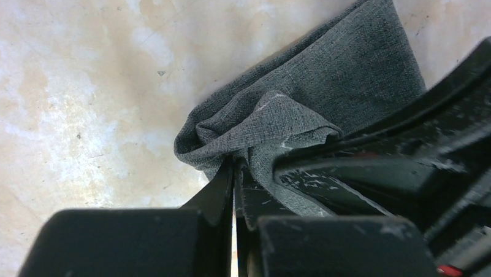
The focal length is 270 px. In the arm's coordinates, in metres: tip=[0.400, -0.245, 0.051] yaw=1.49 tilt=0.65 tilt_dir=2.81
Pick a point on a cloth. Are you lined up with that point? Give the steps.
Cloth: at (344, 78)
Going straight down, the gripper lands at: (227, 147)
Error right in the image: about 0.074 m
Error up in the image: about 0.046 m
Image right, in the arm's axes = (cos(yaw), sin(yaw)) = (cos(1.49), sin(1.49)) = (0.081, 0.997)
Image up, in the arm's axes = (-sin(yaw), cos(yaw)) = (-0.997, 0.081)
Move = error right * image right + error up * image up = 0.074 * (0.081, 0.997) + 0.046 * (-0.997, 0.081) = (-0.040, 0.078) m
New position = tip + move = (0.400, -0.245) + (-0.040, 0.078) = (0.360, -0.167) m
Length of the move = sqrt((-0.040)^2 + 0.078^2) = 0.088 m
Lined up (within 0.02 m)? 0.088 >= 0.02, so no
